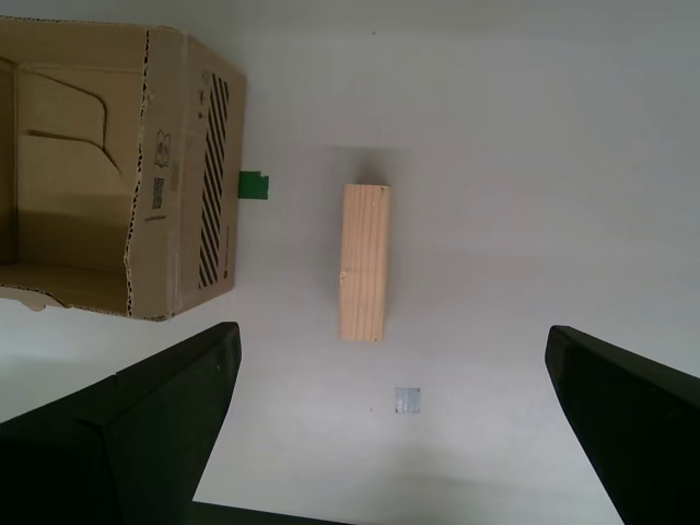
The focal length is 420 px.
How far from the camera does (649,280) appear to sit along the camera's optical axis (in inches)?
14.73

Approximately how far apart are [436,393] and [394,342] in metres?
0.06

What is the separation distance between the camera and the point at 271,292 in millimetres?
413

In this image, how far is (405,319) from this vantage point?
1.321ft

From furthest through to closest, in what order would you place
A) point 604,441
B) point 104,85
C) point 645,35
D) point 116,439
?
1. point 104,85
2. point 645,35
3. point 604,441
4. point 116,439

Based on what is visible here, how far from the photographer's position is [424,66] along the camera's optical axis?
37.3 cm

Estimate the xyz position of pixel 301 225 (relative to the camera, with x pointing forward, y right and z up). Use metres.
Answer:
(0.402, -0.056, 0.036)

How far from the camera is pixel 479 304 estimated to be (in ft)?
1.29

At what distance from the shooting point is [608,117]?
36.2cm

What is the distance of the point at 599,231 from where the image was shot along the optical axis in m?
0.37

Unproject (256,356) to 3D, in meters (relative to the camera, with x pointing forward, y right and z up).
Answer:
(0.423, -0.104, -0.092)

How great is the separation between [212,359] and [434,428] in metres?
0.37

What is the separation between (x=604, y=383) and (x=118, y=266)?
1.450ft

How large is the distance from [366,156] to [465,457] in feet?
0.99

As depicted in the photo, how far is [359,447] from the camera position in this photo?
0.42 m

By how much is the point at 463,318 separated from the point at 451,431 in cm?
11.2

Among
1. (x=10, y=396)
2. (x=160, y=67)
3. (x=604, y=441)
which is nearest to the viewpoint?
(x=604, y=441)

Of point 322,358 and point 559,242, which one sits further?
point 322,358

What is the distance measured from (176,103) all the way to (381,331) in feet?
0.72

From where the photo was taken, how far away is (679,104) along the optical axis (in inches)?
13.97

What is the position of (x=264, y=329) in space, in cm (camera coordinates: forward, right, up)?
(41.9, -9.5, -6.5)

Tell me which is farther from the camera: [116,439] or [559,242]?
[559,242]

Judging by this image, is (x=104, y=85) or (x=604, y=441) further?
(x=104, y=85)
